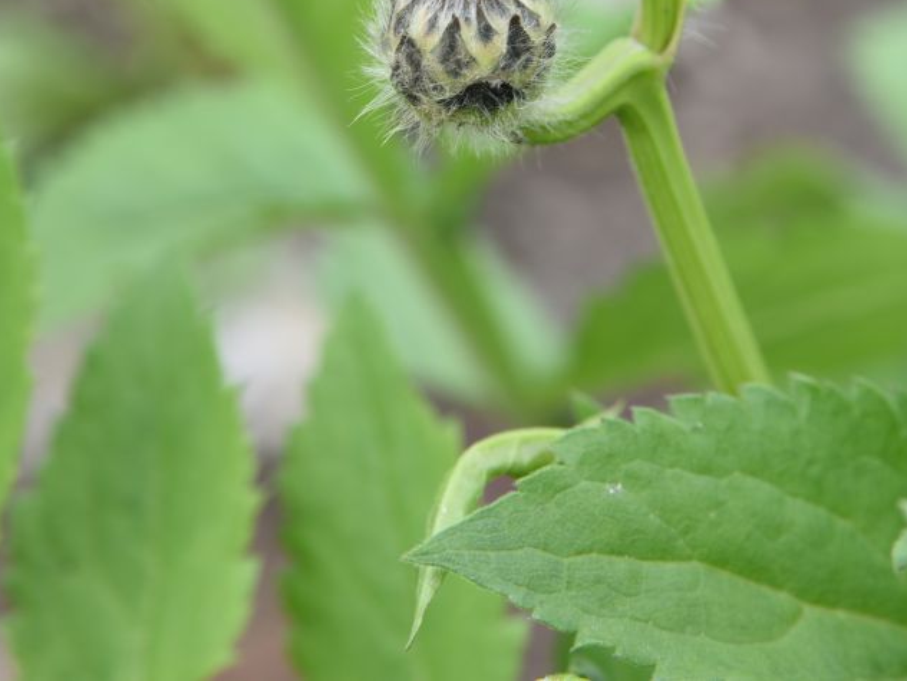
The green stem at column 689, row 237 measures 4 mm across.
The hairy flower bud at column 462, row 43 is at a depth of 207 mm.
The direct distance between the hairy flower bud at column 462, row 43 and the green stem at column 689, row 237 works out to 25 mm.
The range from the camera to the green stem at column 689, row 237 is 214 mm.
